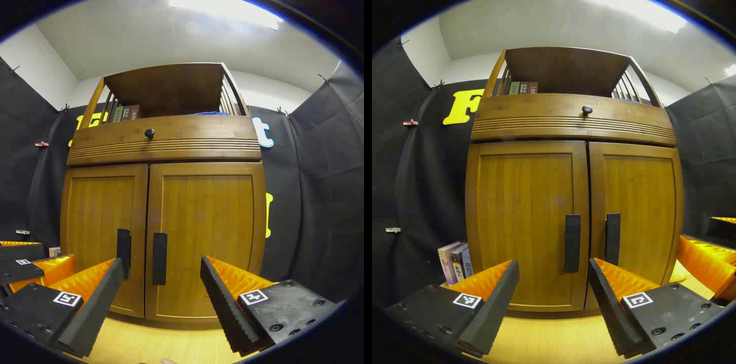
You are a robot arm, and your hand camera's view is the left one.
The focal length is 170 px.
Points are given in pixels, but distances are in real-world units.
(1) What's the straight distance from the point at [181, 216] over to the point at [208, 253]?
Solution: 0.116 meters or so.
(2) Check which of the point at [234, 147] and the point at [111, 67] is farther from the camera.
Solution: That would be the point at [111, 67].
(3) How far away from the viewer does the point at [208, 253] sit?
Solution: Maybe 0.332 meters.
(4) If I'm looking through this camera, how far away is the point at [181, 216]?
Solution: 0.358 meters from the camera.
(5) Distance from camera to the point at [214, 73] minus distance to the point at [185, 197]: what is it?
Solution: Something like 0.230 meters.
(6) What is the distance between the point at [255, 101] and the point at [185, 197], measured point to point?
Solution: I'd say 1.390 meters.
